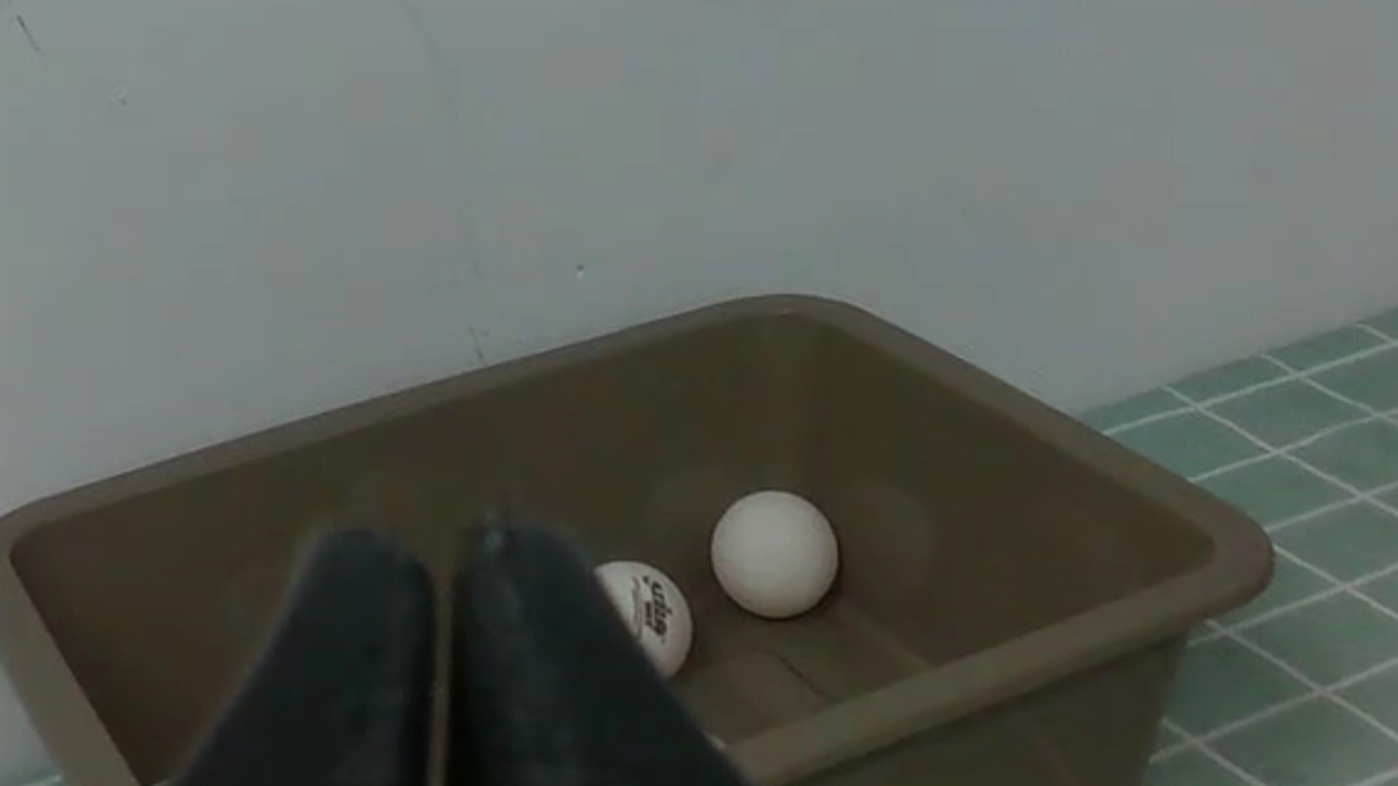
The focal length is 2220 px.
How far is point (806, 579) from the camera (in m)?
0.715
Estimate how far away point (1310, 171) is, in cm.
87.3
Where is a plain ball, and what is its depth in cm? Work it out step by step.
Position in the image: (771, 535)
Endpoints: (712, 553), (838, 553)
Span in the image = 838 - 712 = 126 px
Physical span ≈ 4.0 cm
Distance from the camera = focal length × physical span / span in the image = 2220 × 4.0 / 126 = 70.5 cm
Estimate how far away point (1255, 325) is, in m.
0.883
